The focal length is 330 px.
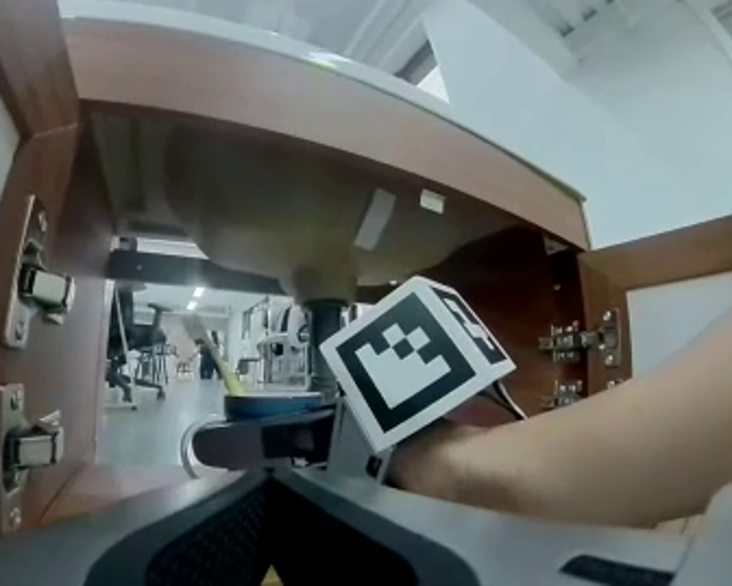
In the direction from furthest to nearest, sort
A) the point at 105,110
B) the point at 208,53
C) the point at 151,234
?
the point at 151,234
the point at 208,53
the point at 105,110

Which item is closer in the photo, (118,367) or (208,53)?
(208,53)

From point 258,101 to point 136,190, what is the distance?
0.251 metres

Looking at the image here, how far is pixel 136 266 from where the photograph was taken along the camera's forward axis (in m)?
0.406

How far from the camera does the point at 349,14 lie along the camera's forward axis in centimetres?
393.4

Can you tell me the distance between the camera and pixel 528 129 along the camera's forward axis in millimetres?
2588

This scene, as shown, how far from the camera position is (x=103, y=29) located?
0.133 metres

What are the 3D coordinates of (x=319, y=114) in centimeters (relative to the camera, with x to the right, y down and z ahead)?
(-2.6, -12.1, 20.7)

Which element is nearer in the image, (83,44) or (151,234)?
(83,44)

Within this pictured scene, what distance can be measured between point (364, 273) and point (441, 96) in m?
4.340

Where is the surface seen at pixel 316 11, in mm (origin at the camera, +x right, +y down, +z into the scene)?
(-411, -3939, 3850)

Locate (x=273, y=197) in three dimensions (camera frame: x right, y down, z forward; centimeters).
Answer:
(-8.1, -8.9, 28.5)

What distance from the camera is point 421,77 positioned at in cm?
419.7

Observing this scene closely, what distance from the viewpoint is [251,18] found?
12.441 feet

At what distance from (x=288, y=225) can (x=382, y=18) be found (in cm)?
497.3

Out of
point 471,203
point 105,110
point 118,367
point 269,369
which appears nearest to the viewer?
point 105,110

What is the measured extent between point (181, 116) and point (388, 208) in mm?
215

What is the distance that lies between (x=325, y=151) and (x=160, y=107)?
0.353 ft

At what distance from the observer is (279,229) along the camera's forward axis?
1.026ft

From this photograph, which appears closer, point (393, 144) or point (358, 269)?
point (393, 144)

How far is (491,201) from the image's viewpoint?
296mm

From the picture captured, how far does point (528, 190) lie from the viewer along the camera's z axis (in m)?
0.342

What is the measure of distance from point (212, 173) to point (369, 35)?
509.0cm
